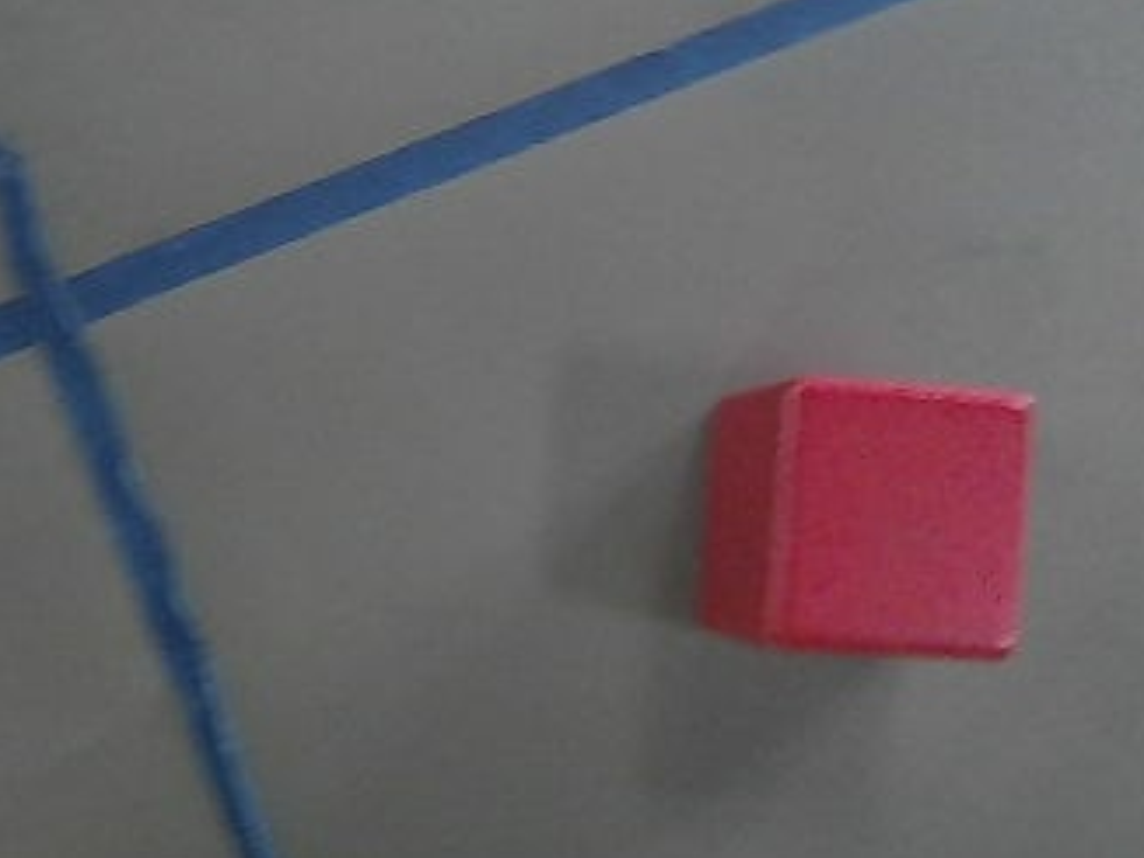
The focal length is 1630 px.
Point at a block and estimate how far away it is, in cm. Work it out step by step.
Pixel: (869, 499)
Edges: (710, 506), (1024, 527)
Span in the image = √((1024 − 710)² + (527 − 506)²) = 315 px
Real span ≈ 6.7 cm
Distance from the camera = focal length × real span ÷ span in the image = 1630 × 6.7 ÷ 315 = 34.7 cm
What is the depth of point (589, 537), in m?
0.365
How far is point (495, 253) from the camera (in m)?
0.365
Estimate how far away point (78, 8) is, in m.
0.350
